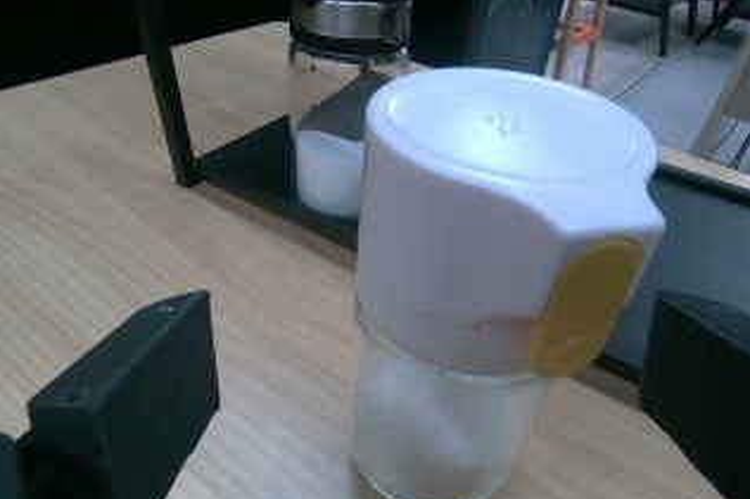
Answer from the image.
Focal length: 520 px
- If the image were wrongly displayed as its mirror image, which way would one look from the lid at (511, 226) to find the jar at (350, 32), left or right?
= right
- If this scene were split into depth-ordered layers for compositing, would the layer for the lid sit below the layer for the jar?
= no
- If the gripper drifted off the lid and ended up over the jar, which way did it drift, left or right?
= left
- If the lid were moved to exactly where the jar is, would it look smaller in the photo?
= yes
